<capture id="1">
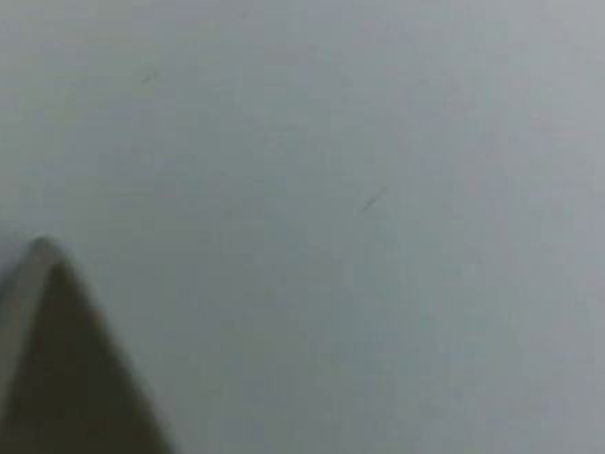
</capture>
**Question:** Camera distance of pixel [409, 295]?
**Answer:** 59.4 centimetres

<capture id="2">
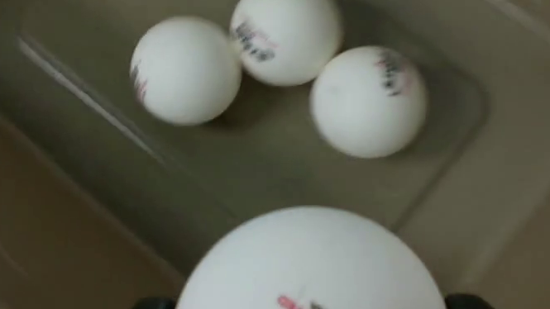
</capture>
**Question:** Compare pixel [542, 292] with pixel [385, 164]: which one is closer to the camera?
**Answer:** pixel [542, 292]

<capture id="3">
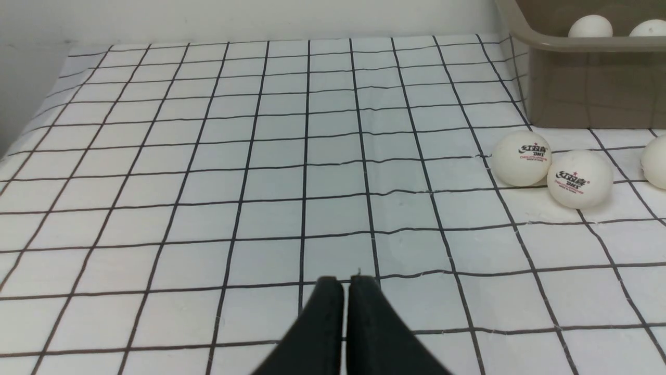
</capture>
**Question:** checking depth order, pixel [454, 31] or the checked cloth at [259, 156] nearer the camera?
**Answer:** the checked cloth at [259, 156]

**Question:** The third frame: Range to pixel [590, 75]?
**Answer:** 35.0 centimetres

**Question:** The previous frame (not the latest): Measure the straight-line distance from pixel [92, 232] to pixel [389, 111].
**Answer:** 12.1 centimetres

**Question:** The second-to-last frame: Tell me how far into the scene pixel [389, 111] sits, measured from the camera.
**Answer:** 26.1 centimetres

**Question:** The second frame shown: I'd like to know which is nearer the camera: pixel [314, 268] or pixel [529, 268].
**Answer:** pixel [314, 268]

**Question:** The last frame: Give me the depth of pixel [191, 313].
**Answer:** 27.1 centimetres

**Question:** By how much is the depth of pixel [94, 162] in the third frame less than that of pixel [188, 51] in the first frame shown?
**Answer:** 15.9 centimetres

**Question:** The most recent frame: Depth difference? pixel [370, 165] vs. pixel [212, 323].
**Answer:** 10.4 centimetres

